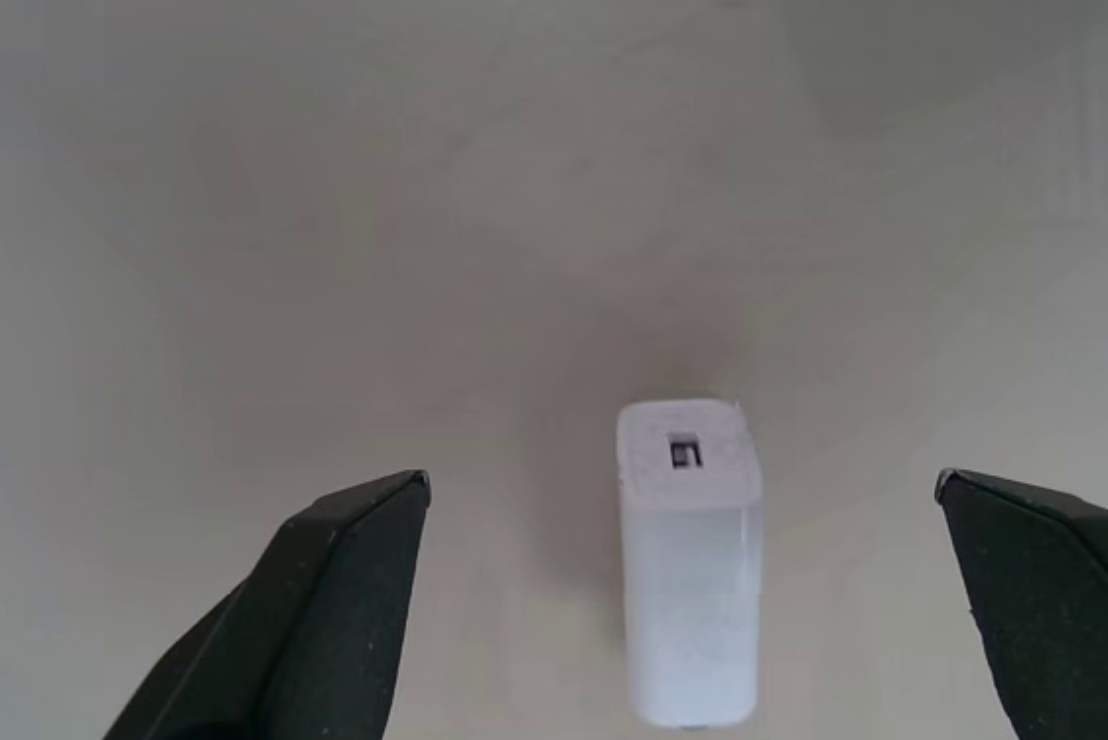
> What's the real length of the small white boxy plastic charger, longest dimension? Answer in a sentence.
From one end to the other, the small white boxy plastic charger is roughly 5.5 centimeters.
> How wide do my fingers need to spread to hold the small white boxy plastic charger? Answer in a sentence.
The small white boxy plastic charger is roughly 2.1 centimeters across.
> Say the depth of the small white boxy plastic charger. Answer in a sentence.
The small white boxy plastic charger lies at roughly 11.8 centimeters from the camera.
